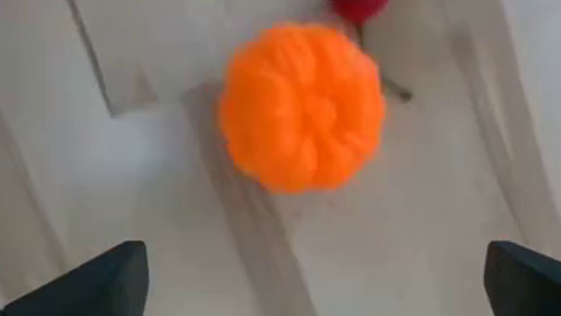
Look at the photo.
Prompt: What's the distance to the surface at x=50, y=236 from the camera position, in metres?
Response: approximately 0.178 m

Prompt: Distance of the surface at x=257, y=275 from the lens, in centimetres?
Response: approximately 18.6 cm

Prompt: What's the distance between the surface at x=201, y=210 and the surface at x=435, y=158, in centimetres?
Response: approximately 8.7 cm

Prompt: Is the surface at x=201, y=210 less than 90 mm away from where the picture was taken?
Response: no

